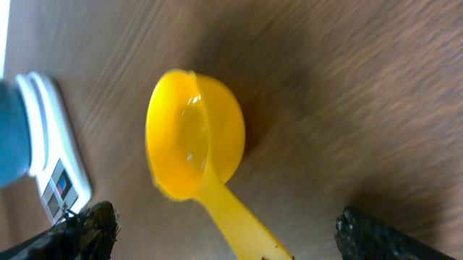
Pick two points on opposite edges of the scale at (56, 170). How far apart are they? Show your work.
Actual size ≈ 19.2 cm
Edges: (25, 75), (68, 208)
Size in the image = √((68 − 25)² + (208 − 75)²) = 140 px
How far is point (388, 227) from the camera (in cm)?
7.2
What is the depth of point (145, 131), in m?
0.195
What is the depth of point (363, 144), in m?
0.094
